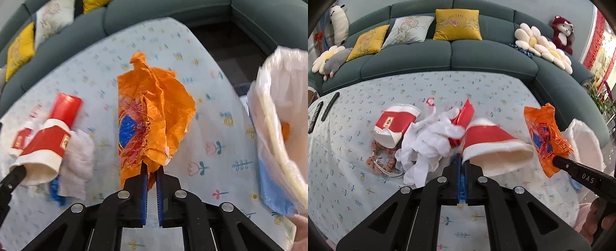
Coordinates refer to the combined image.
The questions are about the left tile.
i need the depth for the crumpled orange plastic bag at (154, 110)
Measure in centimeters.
Around 12.0 cm
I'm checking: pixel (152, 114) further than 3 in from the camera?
Yes
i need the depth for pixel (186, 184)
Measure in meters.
Around 0.153 m
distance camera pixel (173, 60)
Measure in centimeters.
Around 23.6 cm
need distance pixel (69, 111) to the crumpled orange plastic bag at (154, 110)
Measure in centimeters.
Around 18.7 cm
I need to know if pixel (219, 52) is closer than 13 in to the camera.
No
